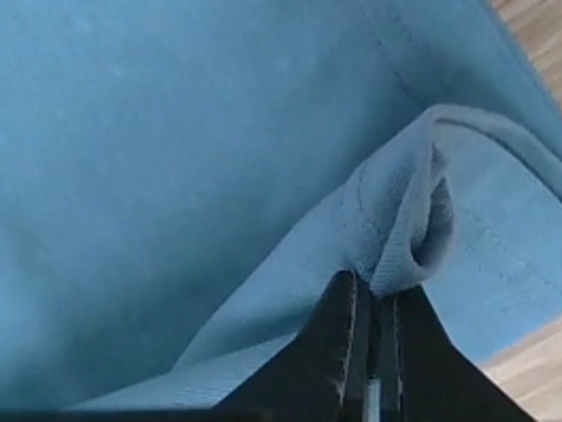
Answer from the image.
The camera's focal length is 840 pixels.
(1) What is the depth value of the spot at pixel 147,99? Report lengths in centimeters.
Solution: It's 21.7cm away.
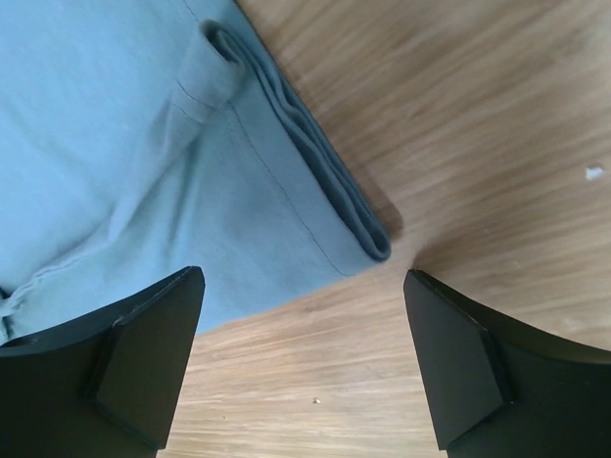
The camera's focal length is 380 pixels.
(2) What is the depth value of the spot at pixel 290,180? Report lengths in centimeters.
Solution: It's 15.2cm away.
